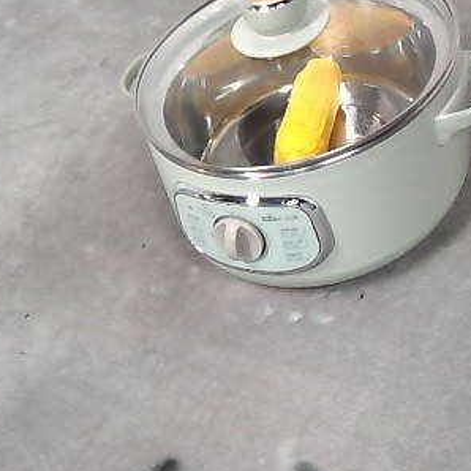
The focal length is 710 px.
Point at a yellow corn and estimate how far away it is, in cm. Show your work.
Position in the image: (304, 131)
Opposite edges: (287, 105), (333, 117)
Size in pixels = √((333 − 287)² + (117 − 105)²) = 48 px
Actual size ≈ 3.4 cm
Distance = focal length × actual size / size in pixels = 710 × 3.4 / 48 = 50.3 cm
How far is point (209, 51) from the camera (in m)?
0.567
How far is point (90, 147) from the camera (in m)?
0.750
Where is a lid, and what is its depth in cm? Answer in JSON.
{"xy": [217, 78], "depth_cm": 57.8}
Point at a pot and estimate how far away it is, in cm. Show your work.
Position in the image: (326, 218)
Opposite edges: (180, 227), (452, 10)
Size in pixels = √((452 − 180)² + (227 − 10)²) = 348 px
Actual size ≈ 24.4 cm
Distance = focal length × actual size / size in pixels = 710 × 24.4 / 348 = 49.8 cm
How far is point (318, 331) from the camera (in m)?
0.544
